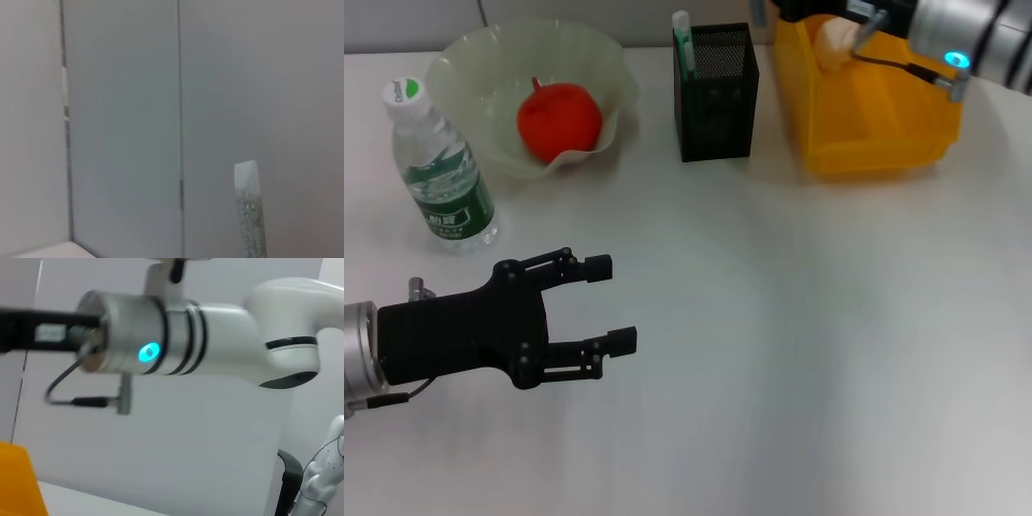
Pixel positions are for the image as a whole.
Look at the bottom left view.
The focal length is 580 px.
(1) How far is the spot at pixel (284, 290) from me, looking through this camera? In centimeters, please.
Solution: About 59.0 centimetres
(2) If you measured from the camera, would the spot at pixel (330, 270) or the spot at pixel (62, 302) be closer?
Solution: The spot at pixel (62, 302)
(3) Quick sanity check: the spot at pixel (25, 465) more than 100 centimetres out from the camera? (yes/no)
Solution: No
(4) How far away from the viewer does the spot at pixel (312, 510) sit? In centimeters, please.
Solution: About 197.4 centimetres
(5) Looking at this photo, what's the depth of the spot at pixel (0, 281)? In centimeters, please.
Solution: About 78.2 centimetres
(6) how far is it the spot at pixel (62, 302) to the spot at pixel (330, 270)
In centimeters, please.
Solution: About 186.4 centimetres
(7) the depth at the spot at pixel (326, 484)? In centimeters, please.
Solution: About 193.3 centimetres
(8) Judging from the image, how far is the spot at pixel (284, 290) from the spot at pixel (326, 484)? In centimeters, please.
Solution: About 145.9 centimetres
